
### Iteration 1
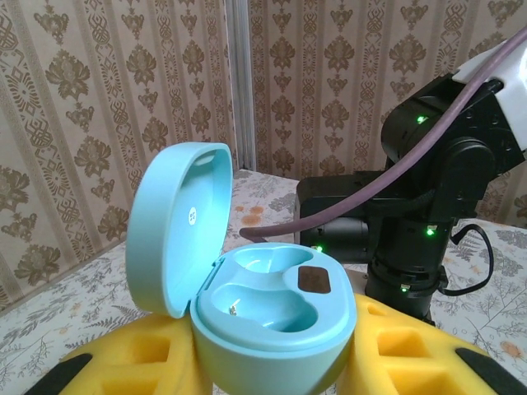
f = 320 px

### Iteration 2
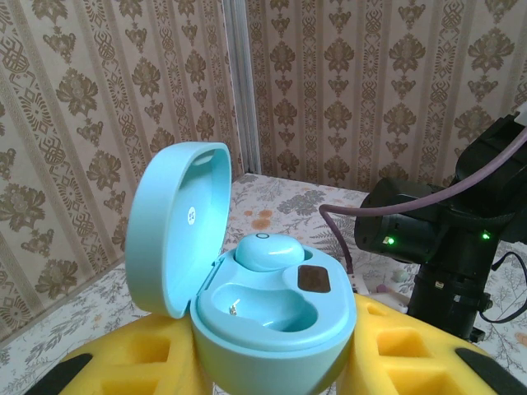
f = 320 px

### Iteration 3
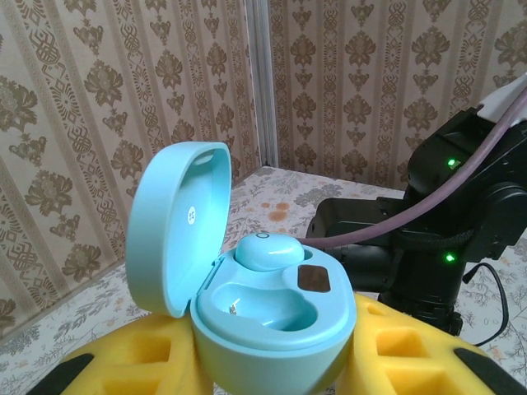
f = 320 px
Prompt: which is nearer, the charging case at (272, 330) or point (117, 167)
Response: the charging case at (272, 330)

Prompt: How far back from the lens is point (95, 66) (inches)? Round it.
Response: 20 inches

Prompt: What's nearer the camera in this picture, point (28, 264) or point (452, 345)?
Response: point (452, 345)

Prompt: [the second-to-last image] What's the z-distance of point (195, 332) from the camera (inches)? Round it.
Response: 3 inches

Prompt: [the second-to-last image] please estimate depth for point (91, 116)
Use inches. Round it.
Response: 21 inches

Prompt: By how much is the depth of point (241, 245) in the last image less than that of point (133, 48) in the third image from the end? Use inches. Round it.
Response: 19 inches

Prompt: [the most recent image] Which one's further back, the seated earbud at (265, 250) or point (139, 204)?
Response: the seated earbud at (265, 250)

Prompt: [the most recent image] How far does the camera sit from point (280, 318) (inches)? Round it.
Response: 3 inches

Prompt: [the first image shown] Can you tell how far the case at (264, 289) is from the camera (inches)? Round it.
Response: 3 inches

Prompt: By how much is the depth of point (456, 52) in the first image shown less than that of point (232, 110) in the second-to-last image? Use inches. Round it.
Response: 11 inches

